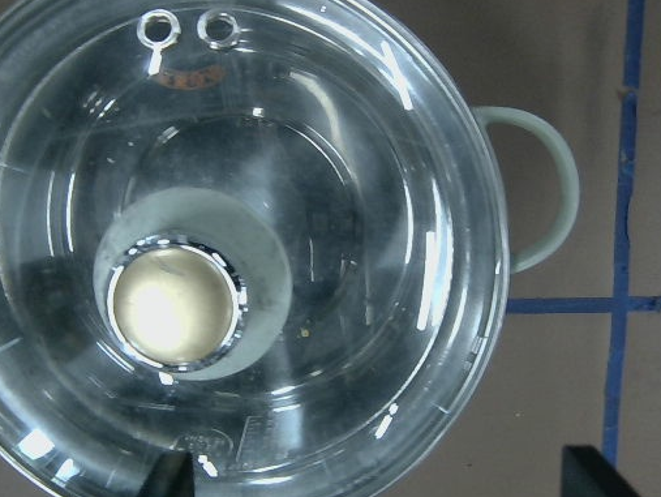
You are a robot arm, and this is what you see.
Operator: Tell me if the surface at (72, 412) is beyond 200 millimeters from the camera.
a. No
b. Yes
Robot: b
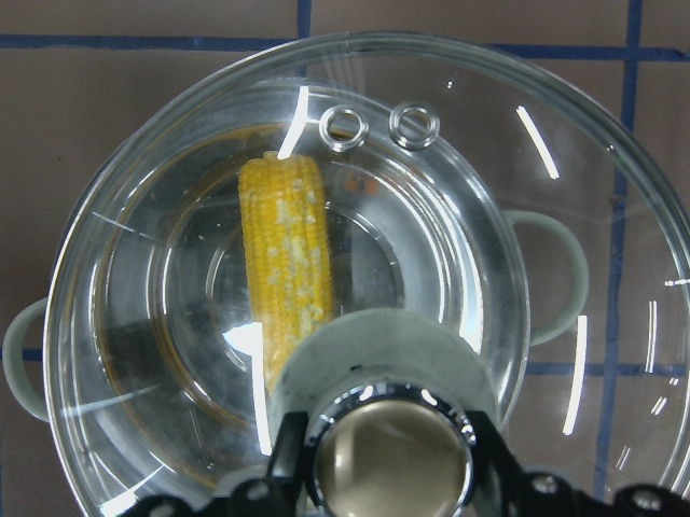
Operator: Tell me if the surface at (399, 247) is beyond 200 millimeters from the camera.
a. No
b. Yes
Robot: b
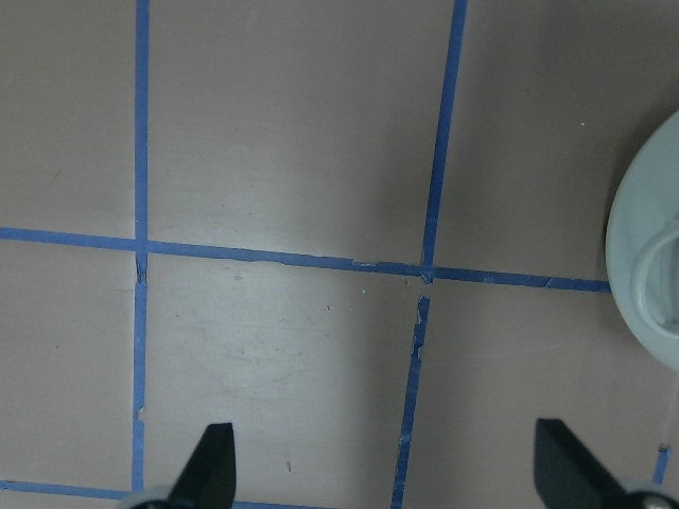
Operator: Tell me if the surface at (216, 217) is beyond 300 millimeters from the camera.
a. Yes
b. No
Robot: a
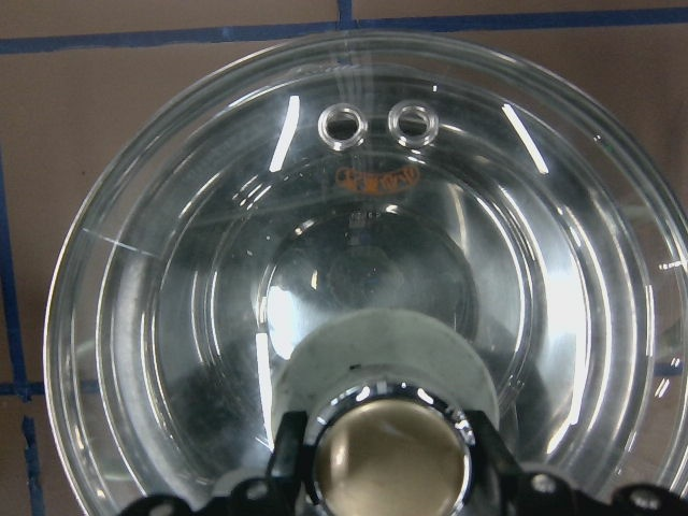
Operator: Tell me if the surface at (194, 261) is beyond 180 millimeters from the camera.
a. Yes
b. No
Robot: a
